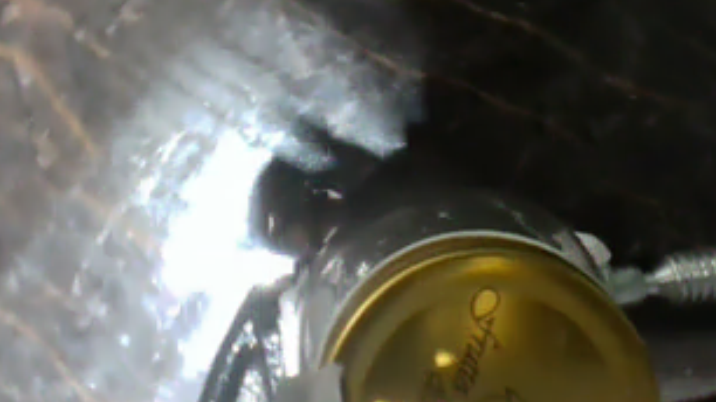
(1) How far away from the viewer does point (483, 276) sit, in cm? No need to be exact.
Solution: 22
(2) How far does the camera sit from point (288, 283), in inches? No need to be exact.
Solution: 12
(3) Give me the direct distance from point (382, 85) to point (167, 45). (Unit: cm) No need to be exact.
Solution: 6
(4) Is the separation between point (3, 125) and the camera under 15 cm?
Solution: no
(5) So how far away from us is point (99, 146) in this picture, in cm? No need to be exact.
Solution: 30
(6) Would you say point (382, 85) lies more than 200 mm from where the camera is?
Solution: yes
